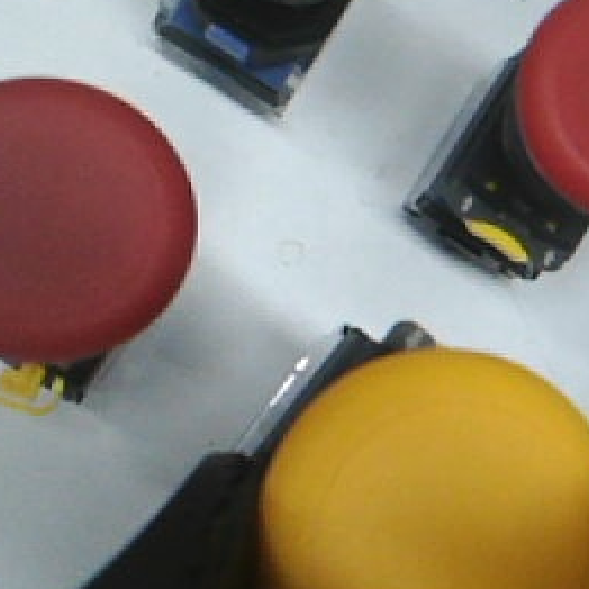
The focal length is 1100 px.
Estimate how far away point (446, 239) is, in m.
0.24
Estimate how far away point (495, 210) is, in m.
0.20
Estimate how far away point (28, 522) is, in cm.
20.9
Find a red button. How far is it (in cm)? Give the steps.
Position in the image: (39, 196)
Edge pixels: (40, 79), (40, 360)
Apparent size = 360 - 79 = 281 px
Actual size ≈ 3.7 cm
Distance = focal length × actual size / apparent size = 1100 × 3.7 / 281 = 14.5 cm
